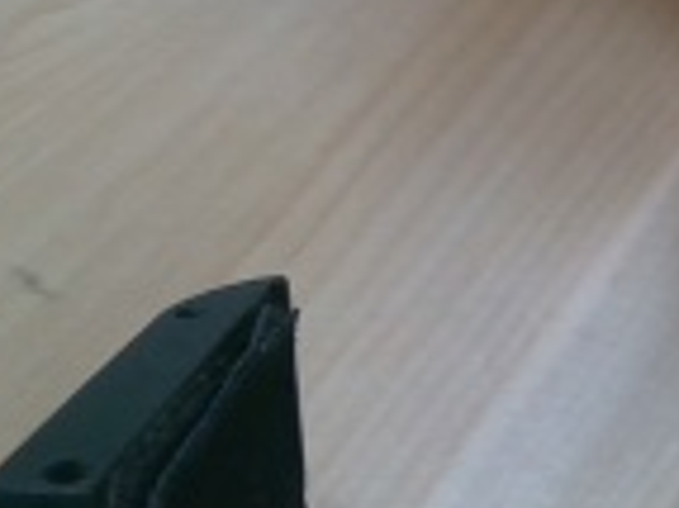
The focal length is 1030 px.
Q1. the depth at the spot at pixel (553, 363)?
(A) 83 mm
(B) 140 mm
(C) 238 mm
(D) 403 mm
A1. (C)

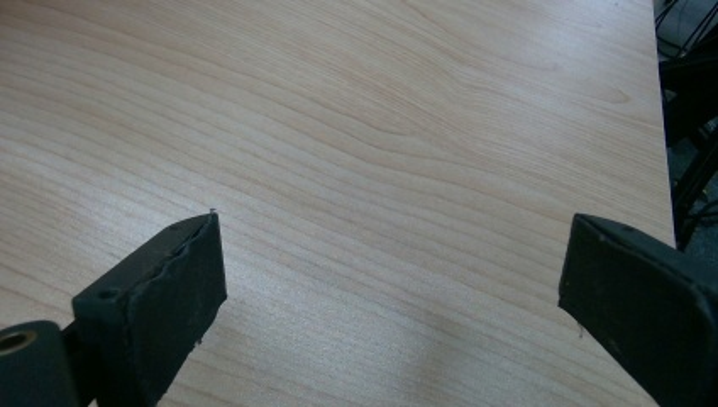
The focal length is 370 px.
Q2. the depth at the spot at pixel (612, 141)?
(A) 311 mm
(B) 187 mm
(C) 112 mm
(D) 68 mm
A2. (B)

